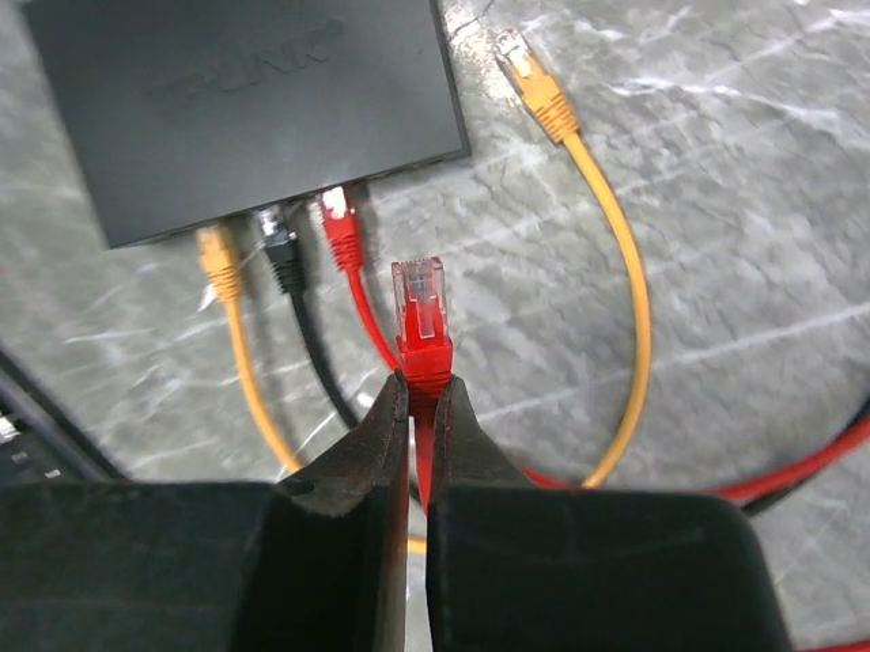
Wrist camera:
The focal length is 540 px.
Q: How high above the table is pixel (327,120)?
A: 0.025 m
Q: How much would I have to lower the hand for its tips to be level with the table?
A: 0.089 m
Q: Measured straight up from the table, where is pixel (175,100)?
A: 0.025 m
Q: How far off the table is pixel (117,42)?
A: 0.025 m
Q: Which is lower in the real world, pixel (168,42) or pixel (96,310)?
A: pixel (96,310)
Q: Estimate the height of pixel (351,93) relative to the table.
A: 0.025 m
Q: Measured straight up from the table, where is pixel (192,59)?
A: 0.026 m
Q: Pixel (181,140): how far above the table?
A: 0.026 m
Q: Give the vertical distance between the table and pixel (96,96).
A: 0.025 m
